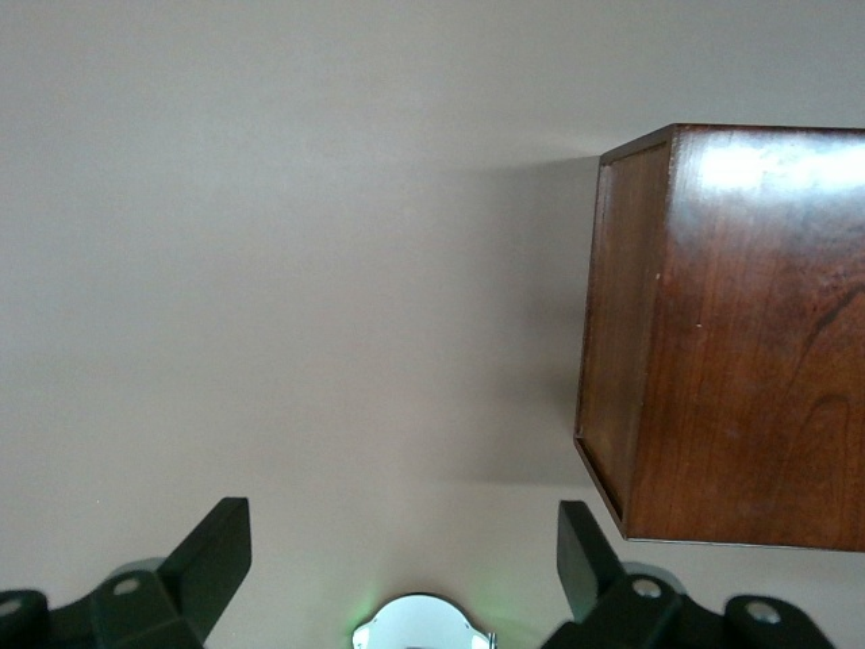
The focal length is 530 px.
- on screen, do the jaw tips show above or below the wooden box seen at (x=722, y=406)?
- below
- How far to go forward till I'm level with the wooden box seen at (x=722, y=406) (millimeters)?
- 259 mm
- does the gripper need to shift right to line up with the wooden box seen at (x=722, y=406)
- yes
